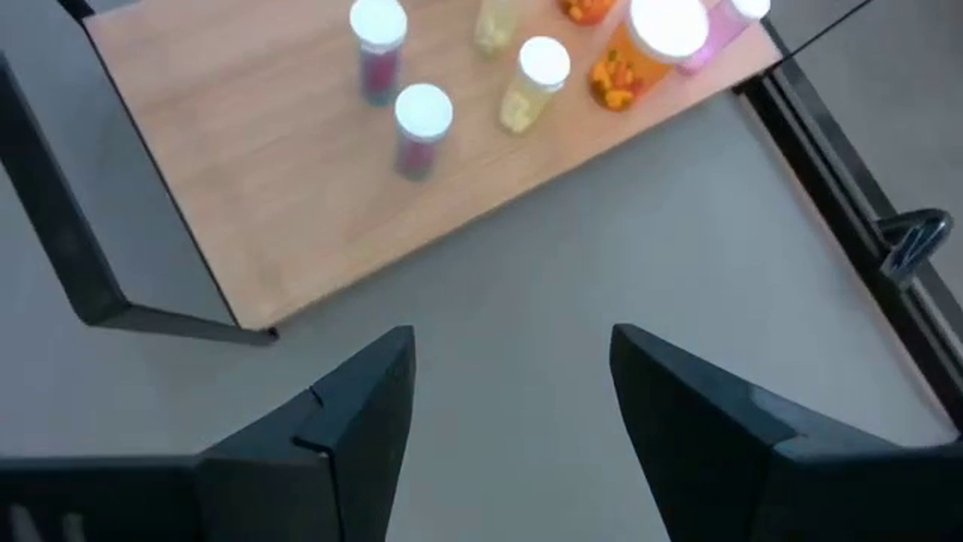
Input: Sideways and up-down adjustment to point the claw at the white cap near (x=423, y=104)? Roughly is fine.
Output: 3 cm left, then 5 cm up
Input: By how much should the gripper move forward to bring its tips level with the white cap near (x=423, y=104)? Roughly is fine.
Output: around 14 cm
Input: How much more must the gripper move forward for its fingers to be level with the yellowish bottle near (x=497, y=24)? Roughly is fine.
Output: around 21 cm
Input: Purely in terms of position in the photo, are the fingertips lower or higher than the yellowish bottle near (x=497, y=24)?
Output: lower
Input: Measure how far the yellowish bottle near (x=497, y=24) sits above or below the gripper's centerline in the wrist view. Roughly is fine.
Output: 9 cm up
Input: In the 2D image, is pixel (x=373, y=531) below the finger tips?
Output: yes
